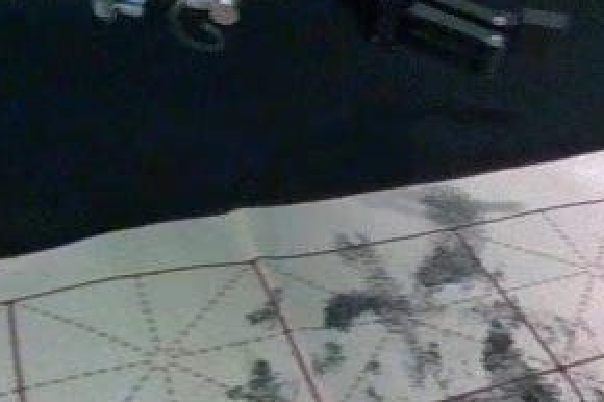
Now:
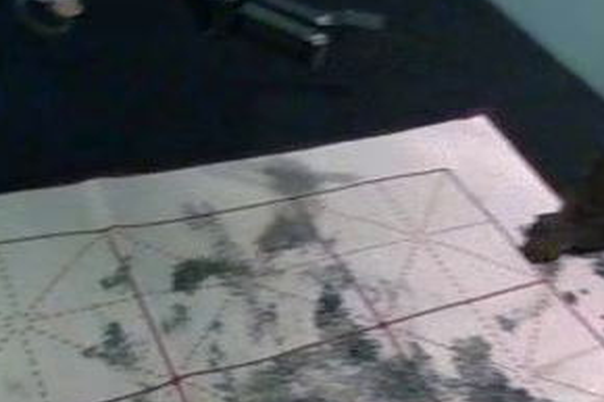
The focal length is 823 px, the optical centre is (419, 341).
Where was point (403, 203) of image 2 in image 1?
[574, 233]
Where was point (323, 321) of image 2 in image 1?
[493, 363]
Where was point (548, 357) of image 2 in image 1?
out of view
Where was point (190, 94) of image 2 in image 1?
[342, 123]
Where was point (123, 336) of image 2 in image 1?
[272, 376]
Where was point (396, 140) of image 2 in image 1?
[563, 167]
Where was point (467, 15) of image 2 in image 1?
out of view
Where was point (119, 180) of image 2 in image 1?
[268, 210]
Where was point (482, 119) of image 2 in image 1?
out of view
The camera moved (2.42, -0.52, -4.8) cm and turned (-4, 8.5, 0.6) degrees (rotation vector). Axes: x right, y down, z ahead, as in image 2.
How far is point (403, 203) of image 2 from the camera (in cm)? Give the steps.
In image 1: (574, 233)
Lens distortion: small
With the camera's turn undone = (574, 233) rotated by (4, -8.5, -0.6) degrees = (450, 175)
Parallax in x = 450 - 403 = 47 px
Pixels from centre = 450 - 419 = 31 px
Depth = (focal length * move right - pixels from centre * move ahead) / parallax = (823 * 2.42 - 31 * (-4.8)) / 47 = (1991.66 - (-148.8)) / 47 = 2140.46 / 47 = 45.5 cm
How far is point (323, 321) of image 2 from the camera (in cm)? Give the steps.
In image 1: (493, 363)
Lens distortion: small
With the camera's turn undone = (493, 363) rotated by (4, -8.5, -0.6) degrees = (371, 305)
Parallax in x = 371 - 323 = 48 px
Pixels from centre = 371 - 419 = -48 px
Depth = (focal length * move right - pixels from centre * move ahead) / parallax = (823 * 2.42 - (-48) * (-4.8)) / 48 = (1991.66 - 230.4) / 48 = 1761.26 / 48 = 36.7 cm
